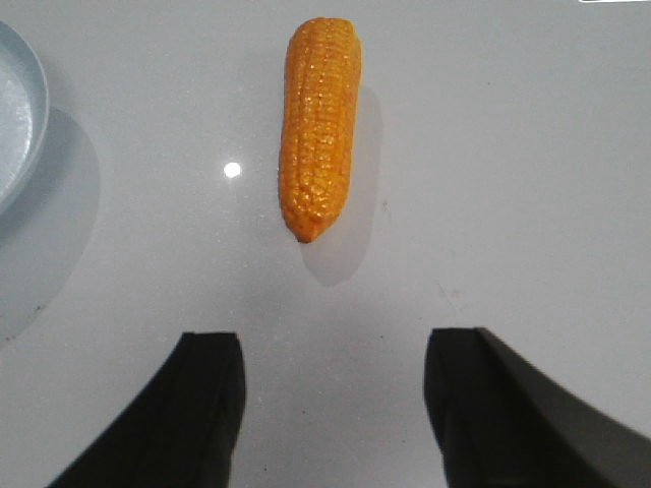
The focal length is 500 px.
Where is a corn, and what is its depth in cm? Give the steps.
Location: (323, 50)
Endpoints: (283, 128), (352, 132)
Size in the image = √((352 − 283)² + (132 − 128)²) = 69 px
Actual size ≈ 3.7 cm
Depth = focal length × actual size / size in the image = 500 × 3.7 / 69 = 26.8 cm
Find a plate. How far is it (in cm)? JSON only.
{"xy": [23, 85], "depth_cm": 34.2}
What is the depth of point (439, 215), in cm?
28.4
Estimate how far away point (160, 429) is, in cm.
8.0
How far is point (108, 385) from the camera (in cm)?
26.0
